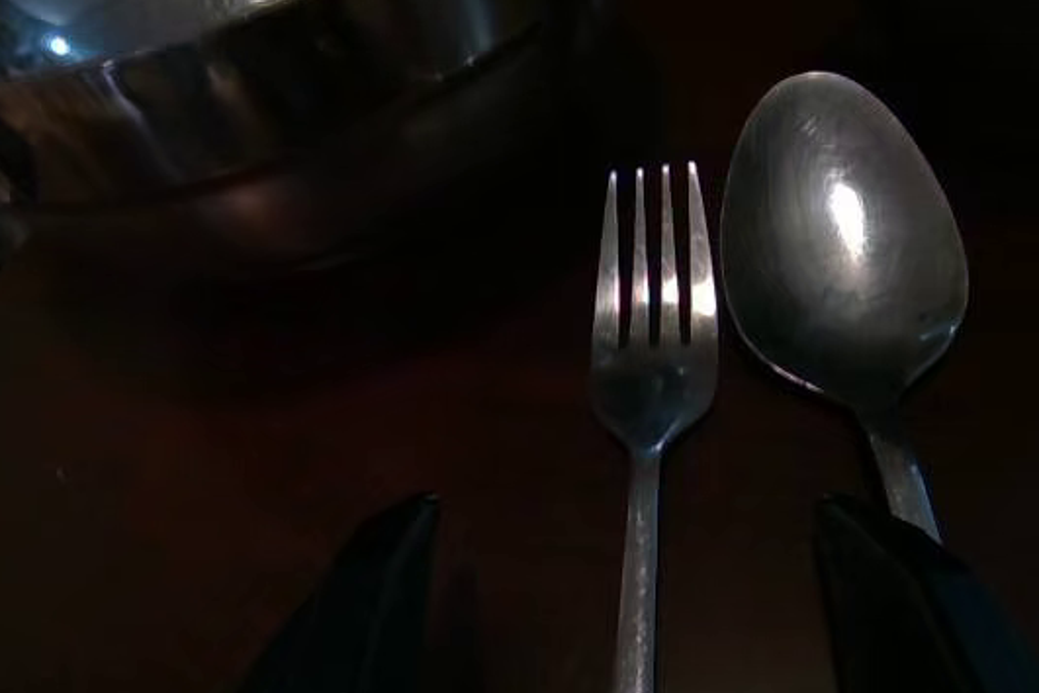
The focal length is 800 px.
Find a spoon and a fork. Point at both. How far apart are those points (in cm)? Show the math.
Spoon: at (842, 243), depth ≈ 13.1 cm
Fork: at (646, 378), depth ≈ 12.2 cm
Offset in the image plane ≈ 4.0 cm
Depth offset = 13.1 − 12.2 = 0.9 cm
Total distance = √(offset in the image plane² + depth offset²) = √(4.0² + 0.9²) = 4.1 cm
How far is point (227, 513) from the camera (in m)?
0.14
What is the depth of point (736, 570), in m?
0.11
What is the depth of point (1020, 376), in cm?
12.4
